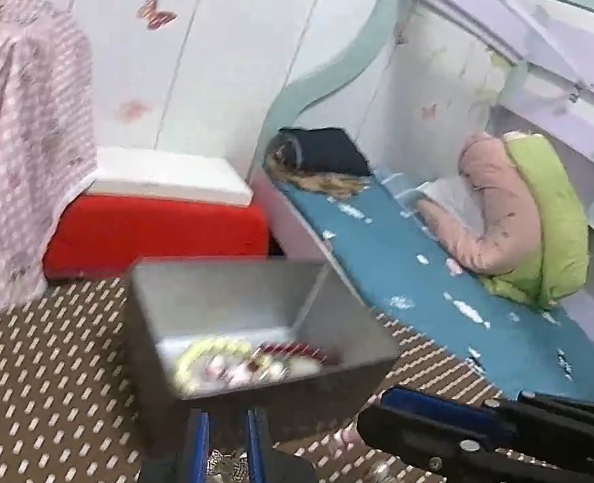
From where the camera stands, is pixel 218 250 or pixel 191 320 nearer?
pixel 191 320

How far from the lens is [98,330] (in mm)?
256

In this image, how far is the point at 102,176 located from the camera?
1.137 meters

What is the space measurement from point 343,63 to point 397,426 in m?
1.602

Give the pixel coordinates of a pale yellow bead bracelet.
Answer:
(204, 352)

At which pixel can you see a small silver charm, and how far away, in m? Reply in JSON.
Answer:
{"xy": [224, 465], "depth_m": 0.203}

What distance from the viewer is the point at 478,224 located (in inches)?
58.20

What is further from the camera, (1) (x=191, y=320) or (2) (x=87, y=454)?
(1) (x=191, y=320)

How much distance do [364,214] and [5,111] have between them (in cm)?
117.7

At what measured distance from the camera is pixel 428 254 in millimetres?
1420

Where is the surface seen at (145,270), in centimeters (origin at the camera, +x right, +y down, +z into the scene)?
(-8.4, 1.5, 22.5)

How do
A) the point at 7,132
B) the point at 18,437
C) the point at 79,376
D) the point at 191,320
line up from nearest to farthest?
the point at 18,437, the point at 79,376, the point at 191,320, the point at 7,132

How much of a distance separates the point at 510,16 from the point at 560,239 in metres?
1.125

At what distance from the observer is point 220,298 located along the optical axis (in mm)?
270

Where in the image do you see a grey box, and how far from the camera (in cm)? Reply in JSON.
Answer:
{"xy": [337, 328], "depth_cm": 29.1}

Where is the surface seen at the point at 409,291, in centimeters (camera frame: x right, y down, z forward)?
(31.0, 12.8, 112.8)

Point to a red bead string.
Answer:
[289,349]

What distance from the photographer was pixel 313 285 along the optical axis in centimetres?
30.8

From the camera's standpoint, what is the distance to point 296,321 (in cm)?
32.5

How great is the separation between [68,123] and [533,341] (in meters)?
1.508

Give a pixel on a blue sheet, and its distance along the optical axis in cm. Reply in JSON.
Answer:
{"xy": [433, 282], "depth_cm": 124.6}

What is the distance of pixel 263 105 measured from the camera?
1548mm
